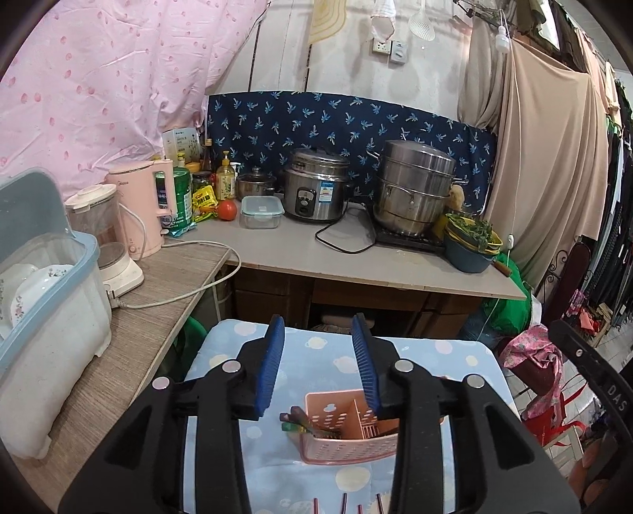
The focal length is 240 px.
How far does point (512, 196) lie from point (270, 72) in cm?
132.9

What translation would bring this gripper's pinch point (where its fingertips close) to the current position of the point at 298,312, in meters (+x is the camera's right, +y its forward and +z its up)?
(-0.070, 0.765, -0.174)

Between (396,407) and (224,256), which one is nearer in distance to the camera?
(396,407)

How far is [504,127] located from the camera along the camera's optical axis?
0.77 metres

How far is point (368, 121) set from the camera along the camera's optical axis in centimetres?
95.0

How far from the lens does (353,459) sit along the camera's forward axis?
0.849ft

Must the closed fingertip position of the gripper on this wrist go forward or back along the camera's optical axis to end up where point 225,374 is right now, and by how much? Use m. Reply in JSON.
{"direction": "back", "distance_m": 0.058}

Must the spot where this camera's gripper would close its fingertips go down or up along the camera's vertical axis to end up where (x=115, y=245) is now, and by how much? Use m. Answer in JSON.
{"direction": "up", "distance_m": 0.063}

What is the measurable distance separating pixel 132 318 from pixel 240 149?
0.96 metres

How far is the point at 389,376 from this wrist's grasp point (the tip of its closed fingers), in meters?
0.06

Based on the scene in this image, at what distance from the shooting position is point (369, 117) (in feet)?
3.08

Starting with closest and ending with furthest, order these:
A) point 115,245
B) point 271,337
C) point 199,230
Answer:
1. point 271,337
2. point 115,245
3. point 199,230

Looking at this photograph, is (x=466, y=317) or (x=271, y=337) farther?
(x=466, y=317)

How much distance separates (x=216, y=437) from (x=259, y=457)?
0.34 m

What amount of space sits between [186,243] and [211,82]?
801mm

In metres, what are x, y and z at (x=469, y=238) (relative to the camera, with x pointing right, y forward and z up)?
(0.502, 0.691, 0.060)

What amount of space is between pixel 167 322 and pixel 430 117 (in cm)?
123.3

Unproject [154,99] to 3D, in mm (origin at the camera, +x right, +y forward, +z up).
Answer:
(-591, 591, 568)

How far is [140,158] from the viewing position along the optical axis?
62.4cm

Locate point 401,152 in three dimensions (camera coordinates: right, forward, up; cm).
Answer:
(28.0, 72.0, 34.6)

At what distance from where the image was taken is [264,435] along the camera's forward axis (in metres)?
0.30

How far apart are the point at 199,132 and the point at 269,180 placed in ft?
1.57

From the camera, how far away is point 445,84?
0.90 m

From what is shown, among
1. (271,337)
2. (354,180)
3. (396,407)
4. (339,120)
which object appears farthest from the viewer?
(354,180)

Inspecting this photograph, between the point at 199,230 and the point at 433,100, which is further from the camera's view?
the point at 433,100

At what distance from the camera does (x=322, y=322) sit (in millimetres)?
1159

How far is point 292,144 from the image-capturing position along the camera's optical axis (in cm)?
104.1
